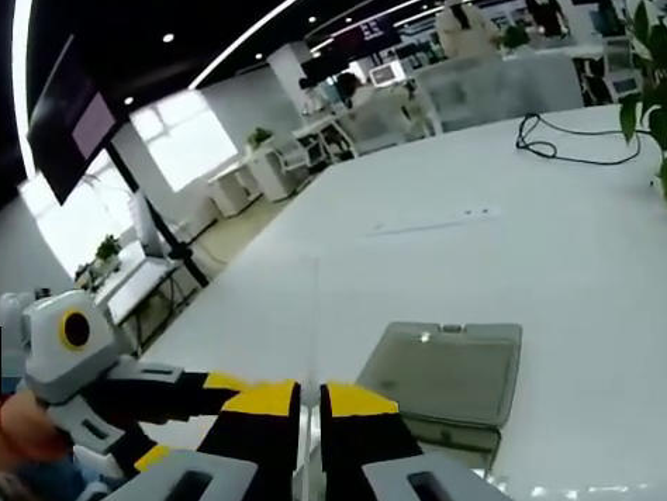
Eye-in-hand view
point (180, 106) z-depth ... 179.6 inches
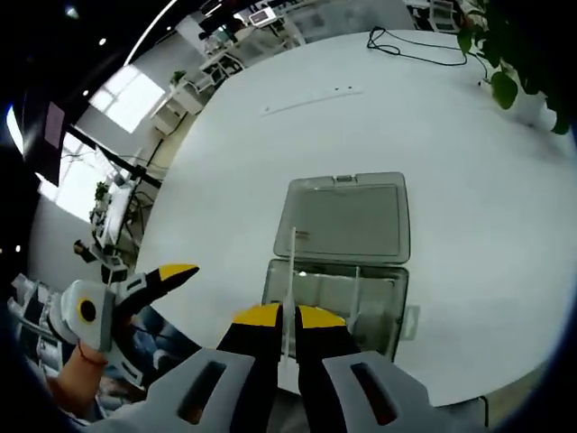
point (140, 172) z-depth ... 26.3 inches
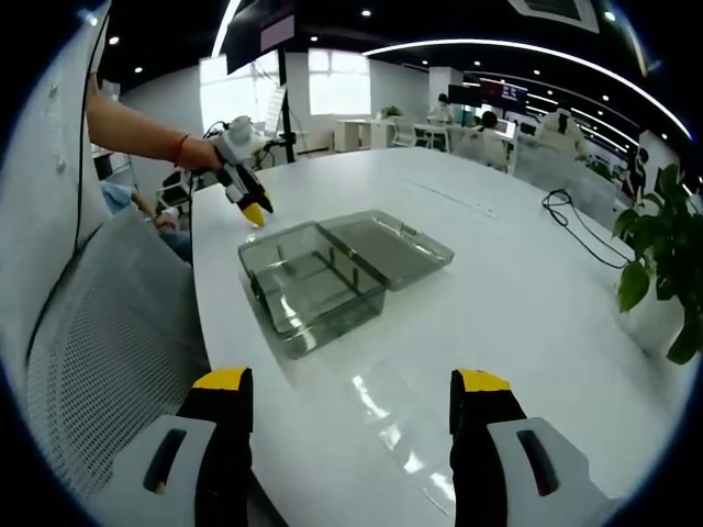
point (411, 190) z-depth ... 21.8 inches
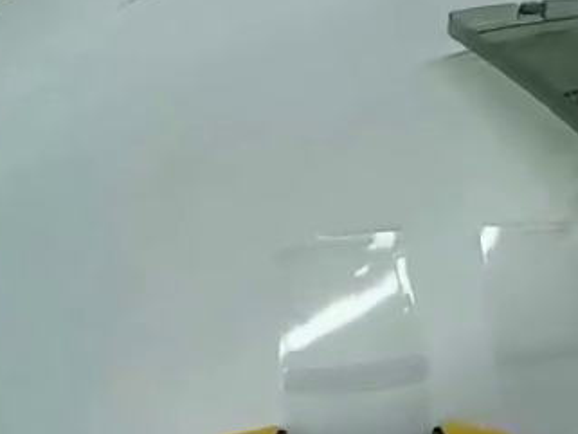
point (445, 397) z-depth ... 4.5 inches
